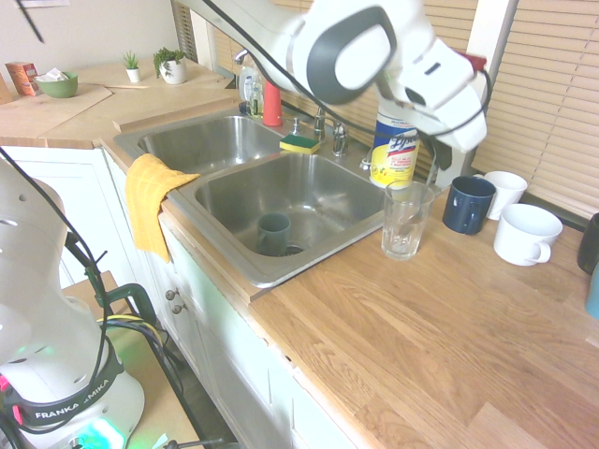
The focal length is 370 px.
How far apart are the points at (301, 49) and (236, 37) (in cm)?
10.3
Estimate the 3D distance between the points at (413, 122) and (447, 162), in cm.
9.6
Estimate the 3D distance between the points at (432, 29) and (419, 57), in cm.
3.6
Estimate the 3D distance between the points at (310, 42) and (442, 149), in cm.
27.9
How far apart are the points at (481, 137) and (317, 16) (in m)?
0.240
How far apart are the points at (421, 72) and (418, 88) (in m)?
0.022
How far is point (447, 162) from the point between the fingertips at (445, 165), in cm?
1.5
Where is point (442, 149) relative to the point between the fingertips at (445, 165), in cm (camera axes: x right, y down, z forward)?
-2.3, -1.7, -4.3
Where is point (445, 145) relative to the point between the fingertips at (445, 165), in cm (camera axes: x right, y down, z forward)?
-1.8, -2.2, -4.4
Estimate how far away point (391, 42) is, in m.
0.383
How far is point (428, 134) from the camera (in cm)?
53.4
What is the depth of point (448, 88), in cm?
40.8
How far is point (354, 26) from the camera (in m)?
0.358
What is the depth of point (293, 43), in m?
0.392
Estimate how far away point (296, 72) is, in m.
0.399
